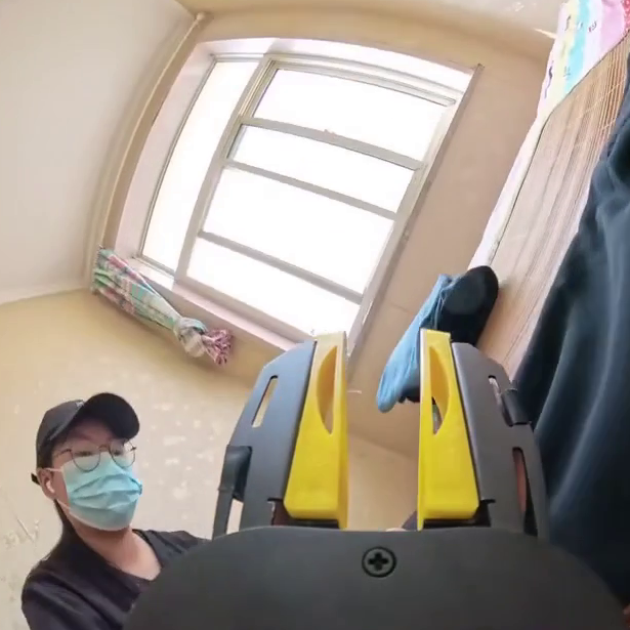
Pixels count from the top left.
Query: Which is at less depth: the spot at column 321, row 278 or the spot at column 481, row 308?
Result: spot at column 481, row 308
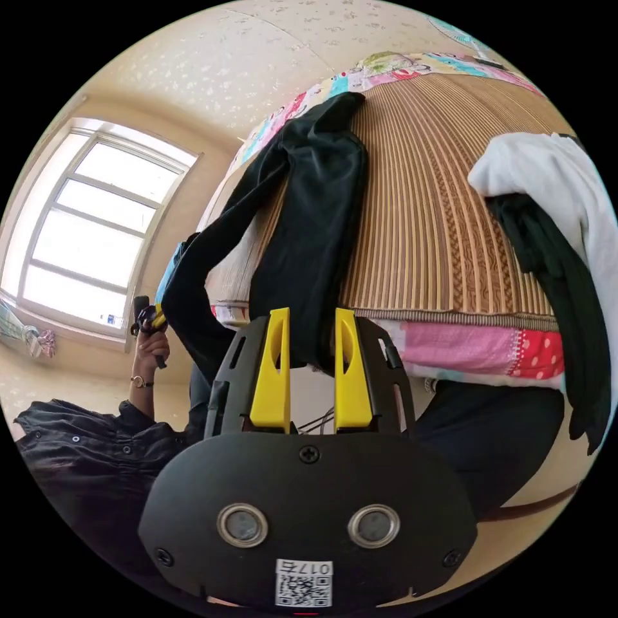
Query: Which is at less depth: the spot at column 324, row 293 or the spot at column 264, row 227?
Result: spot at column 324, row 293
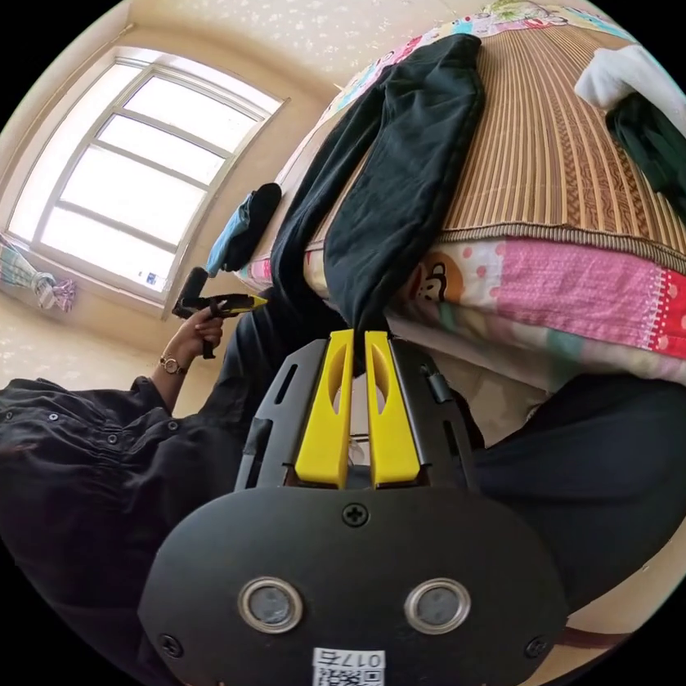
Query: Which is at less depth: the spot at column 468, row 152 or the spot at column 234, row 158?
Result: spot at column 468, row 152
